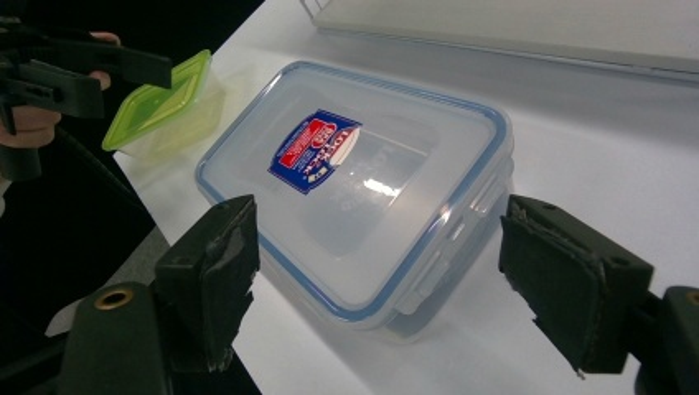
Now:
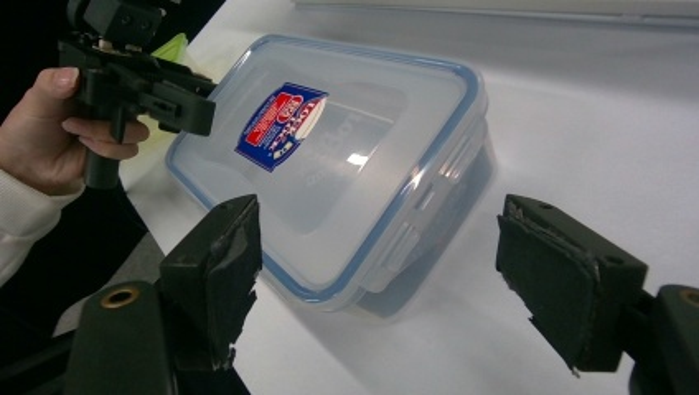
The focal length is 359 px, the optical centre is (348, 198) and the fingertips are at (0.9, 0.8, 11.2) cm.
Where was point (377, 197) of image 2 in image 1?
[411, 226]
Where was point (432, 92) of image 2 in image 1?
[463, 131]
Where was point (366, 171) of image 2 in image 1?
[400, 201]
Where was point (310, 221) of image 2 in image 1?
[346, 245]
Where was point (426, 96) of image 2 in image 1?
[457, 133]
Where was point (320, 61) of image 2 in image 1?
[353, 92]
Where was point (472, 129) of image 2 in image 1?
[500, 167]
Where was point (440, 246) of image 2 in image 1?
[459, 271]
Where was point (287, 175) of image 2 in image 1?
[322, 199]
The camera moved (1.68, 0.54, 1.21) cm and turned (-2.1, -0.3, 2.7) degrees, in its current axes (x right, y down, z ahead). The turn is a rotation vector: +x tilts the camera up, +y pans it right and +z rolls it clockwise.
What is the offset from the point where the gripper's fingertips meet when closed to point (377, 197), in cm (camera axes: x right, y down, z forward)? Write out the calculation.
Same point in image 1: (411, 226)
Lens distortion: small
Corrected for the turn = (411, 226) rotated by (2.1, 0.3, -2.7) degrees = (414, 210)
Shift in x = 414 - 377 = 37 px
Pixels from centre = 414 - 348 = 66 px
Depth = (focal length · move right - pixels from centre · move ahead) / shift = (359 · 1.68 - 66 · 1.21) / 37 = (603.12 - 79.86) / 37 = 523.26 / 37 = 14.1 cm
Right of the camera = (x - centre x) · depth / focal length = (377 - 348) · 14.1 / 359 = 1.1 cm
Down from the camera = (y - centre y) · depth / focal length = (197 - 198) · 14.1 / 359 = 0.0 cm
Offset = (right, down, depth) - fingertips = (1.1, 0.0, 14.1) - (0.9, 0.8, 11.2) = (0.2, -0.8, 2.9) cm
Is that point where the fingertips would close? no
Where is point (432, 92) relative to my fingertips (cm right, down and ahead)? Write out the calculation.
Same point in image 1: (463, 131)
Lens distortion: small
Corrected for the turn = (463, 131) rotated by (2.1, 0.3, -2.7) degrees = (462, 112)
Shift in x = 462 - 432 = 30 px
Pixels from centre = 462 - 348 = 114 px
Depth = (focal length · move right - pixels from centre · move ahead) / shift = (359 · 1.68 - 114 · 1.21) / 30 = (603.12 - 137.94) / 30 = 465.18 / 30 = 15.5 cm
Right of the camera = (x - centre x) · depth / focal length = (432 - 348) · 15.5 / 359 = 3.6 cm
Down from the camera = (y - centre y) · depth / focal length = (92 - 198) · 15.5 / 359 = -4.6 cm
Offset = (right, down, depth) - fingertips = (3.6, -4.6, 15.5) - (0.9, 0.8, 11.2) = (2.7, -5.4, 4.3) cm
Is that point where the fingertips would close? no
